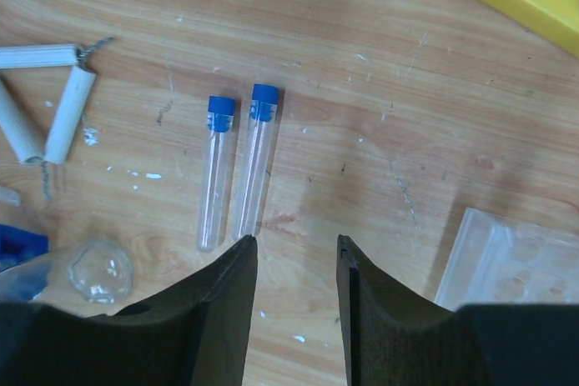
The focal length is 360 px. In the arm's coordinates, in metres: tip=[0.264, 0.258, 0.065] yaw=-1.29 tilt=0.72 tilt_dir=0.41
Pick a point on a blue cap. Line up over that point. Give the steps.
Blue cap: at (266, 93)
Going straight down, the gripper lands at: (310, 220)
Offset right in the image ≈ -0.020 m
Offset up in the image ≈ 0.065 m
Image right, in the arm's axes = (cos(yaw), sin(yaw)) = (cos(-1.29), sin(-1.29)) = (0.277, -0.961)
Image up, in the arm's axes = (-sin(yaw), cos(yaw)) = (0.961, 0.277)
Move = offset right × image right + offset up × image up = -0.020 × (0.277, -0.961) + 0.065 × (0.961, 0.277) = (0.057, 0.037) m
Goal = tip + move = (0.264, 0.258) + (0.057, 0.037) = (0.321, 0.295) m
Distance to move = √(0.057² + 0.037²) = 0.068 m
Already lined up (within 0.02 m)? 0.068 ≥ 0.02, so no
